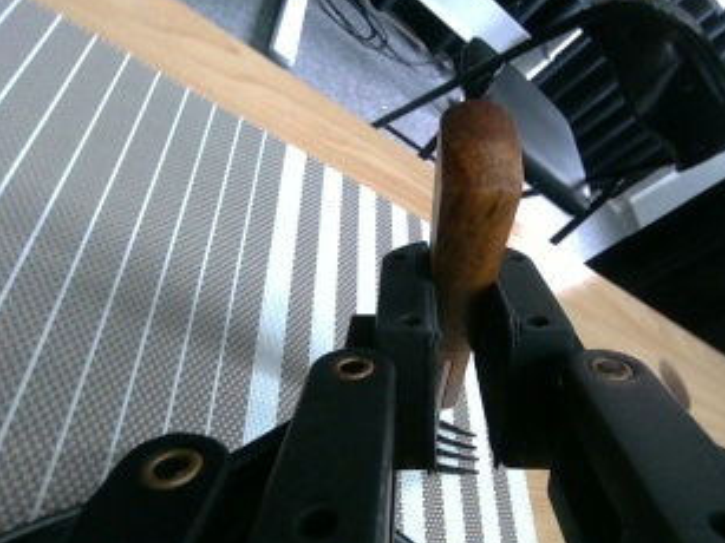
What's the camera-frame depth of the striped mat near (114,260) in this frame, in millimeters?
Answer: Roughly 175 mm
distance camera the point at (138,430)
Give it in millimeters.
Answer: Roughly 154 mm
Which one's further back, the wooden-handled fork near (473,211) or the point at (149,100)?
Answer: The point at (149,100)
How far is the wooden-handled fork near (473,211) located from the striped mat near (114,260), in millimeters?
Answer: Roughly 138 mm
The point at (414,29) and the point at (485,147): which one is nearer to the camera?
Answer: The point at (485,147)
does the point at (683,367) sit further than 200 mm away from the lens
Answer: Yes
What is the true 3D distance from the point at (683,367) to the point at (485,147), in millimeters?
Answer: Roughly 502 mm
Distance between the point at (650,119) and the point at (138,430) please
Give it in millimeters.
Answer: Roughly 1010 mm
